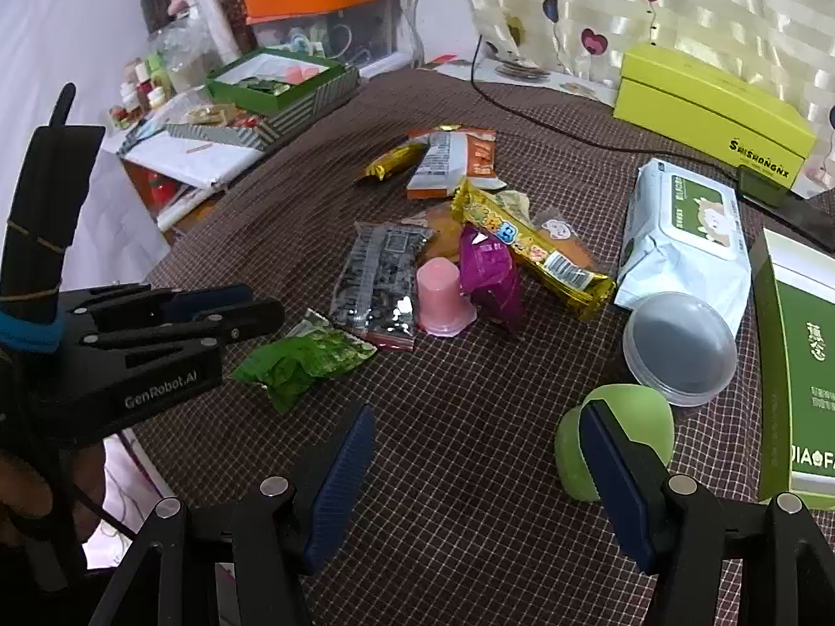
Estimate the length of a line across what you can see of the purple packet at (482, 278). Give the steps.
True size ≈ 3.6 cm
Opposite edges: (460, 281), (518, 274)
Size in the image = sqrt((518 - 460)^2 + (281 - 274)^2) = 58 px
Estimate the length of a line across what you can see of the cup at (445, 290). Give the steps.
True size ≈ 5.3 cm
Opposite edges: (444, 258), (448, 337)
Size in the image = sqrt((448 - 444)^2 + (337 - 258)^2) = 79 px
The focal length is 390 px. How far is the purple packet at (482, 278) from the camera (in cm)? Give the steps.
Depth = focal length * true size / size in the image = 390 * 3.6 / 58 = 24.2 cm
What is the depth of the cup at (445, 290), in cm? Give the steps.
Depth = focal length * true size / size in the image = 390 * 5.3 / 79 = 26.2 cm
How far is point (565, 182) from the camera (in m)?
0.360
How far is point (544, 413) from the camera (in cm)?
23.5
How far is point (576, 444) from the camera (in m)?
0.167
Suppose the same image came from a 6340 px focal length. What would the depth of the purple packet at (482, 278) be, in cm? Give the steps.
Depth = focal length * true size / size in the image = 6340 * 3.6 / 58 = 393.5 cm
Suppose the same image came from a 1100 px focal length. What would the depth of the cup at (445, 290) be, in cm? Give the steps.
Depth = focal length * true size / size in the image = 1100 * 5.3 / 79 = 73.8 cm
